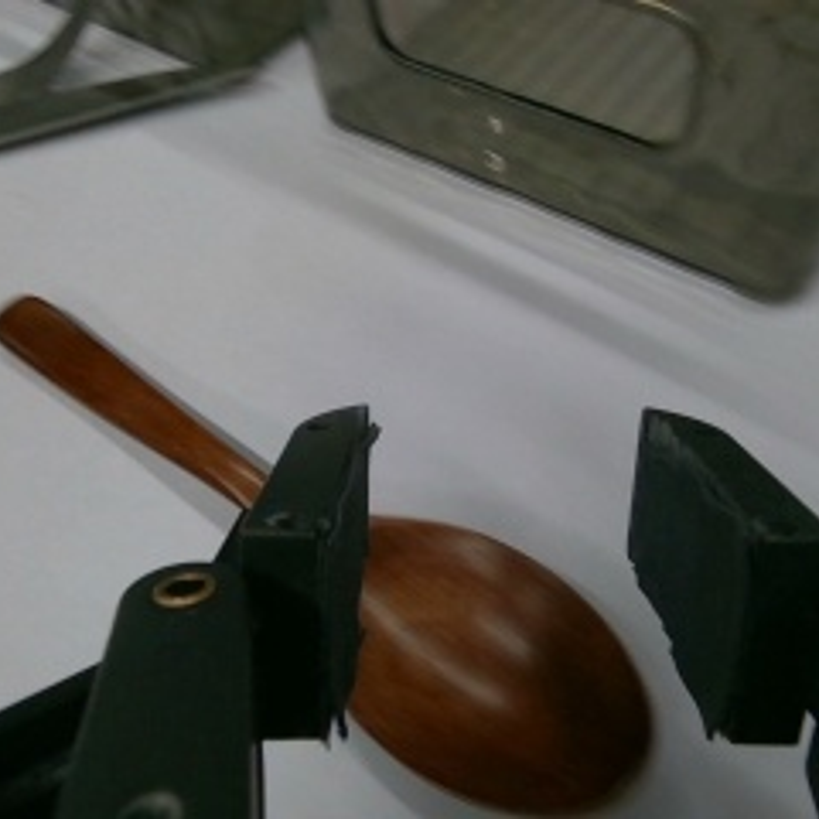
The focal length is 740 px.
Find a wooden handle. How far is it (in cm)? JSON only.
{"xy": [35, 332], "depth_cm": 18.9}
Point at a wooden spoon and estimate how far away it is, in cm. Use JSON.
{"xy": [496, 701], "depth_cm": 12.0}
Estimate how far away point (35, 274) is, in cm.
20.3
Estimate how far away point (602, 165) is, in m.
0.171
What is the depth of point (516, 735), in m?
0.118
